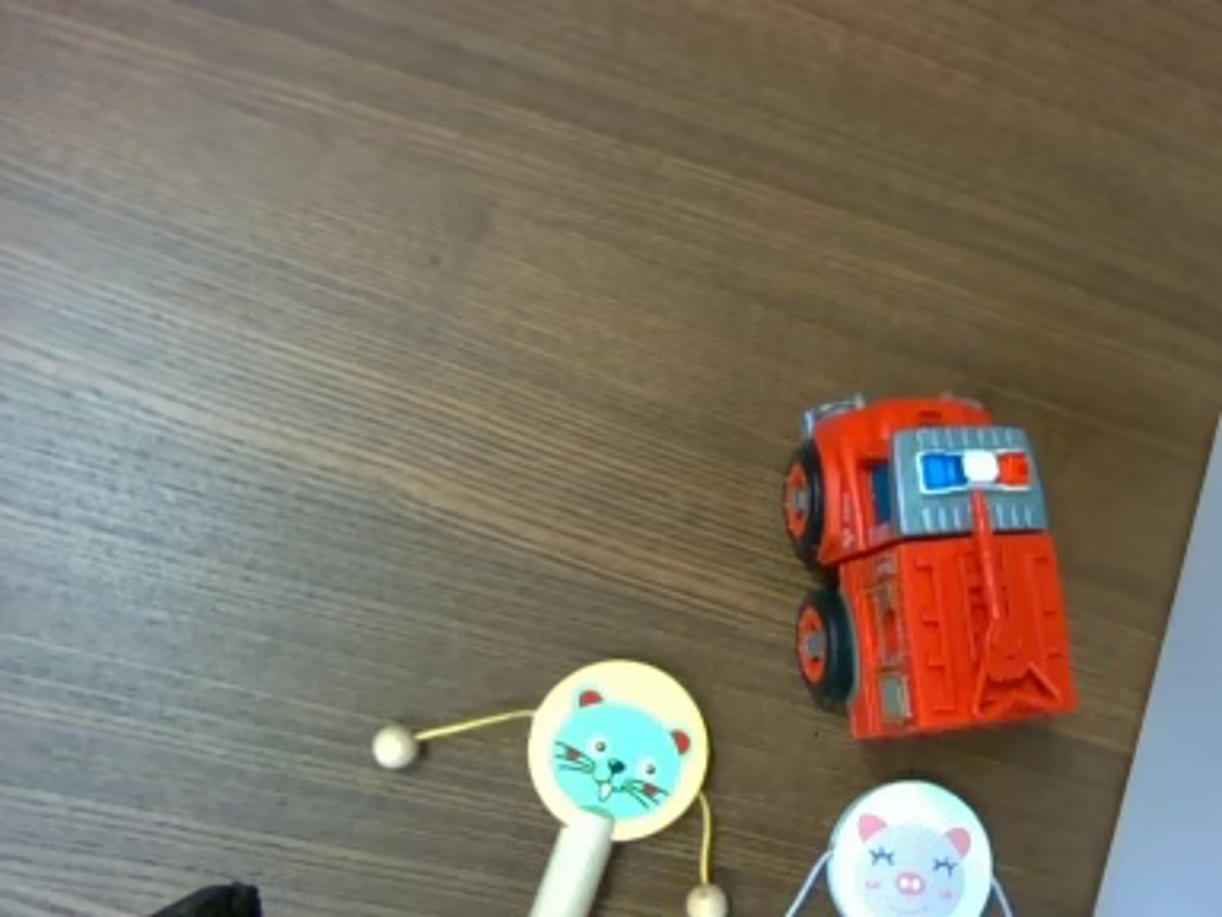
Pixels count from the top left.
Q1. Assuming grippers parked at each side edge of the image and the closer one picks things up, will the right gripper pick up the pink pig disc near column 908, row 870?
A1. Yes.

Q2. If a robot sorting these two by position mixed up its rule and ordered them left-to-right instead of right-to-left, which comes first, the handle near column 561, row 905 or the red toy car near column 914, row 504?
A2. The handle.

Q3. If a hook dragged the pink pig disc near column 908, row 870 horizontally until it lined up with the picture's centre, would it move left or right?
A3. Left.

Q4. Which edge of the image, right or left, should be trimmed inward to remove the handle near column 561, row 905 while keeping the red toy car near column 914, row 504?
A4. Left.

